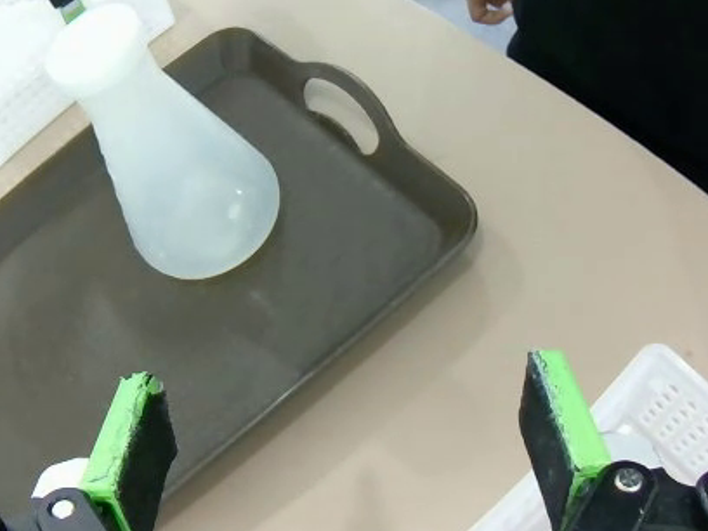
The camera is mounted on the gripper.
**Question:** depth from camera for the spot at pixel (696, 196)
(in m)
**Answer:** 0.364 m

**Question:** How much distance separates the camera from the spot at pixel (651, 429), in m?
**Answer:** 0.302 m

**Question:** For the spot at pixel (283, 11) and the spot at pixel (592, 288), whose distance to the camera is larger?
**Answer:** the spot at pixel (283, 11)

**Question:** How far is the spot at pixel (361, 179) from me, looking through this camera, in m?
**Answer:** 0.418 m

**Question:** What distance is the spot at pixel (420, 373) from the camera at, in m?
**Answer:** 0.351 m

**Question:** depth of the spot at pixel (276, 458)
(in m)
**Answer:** 0.344 m

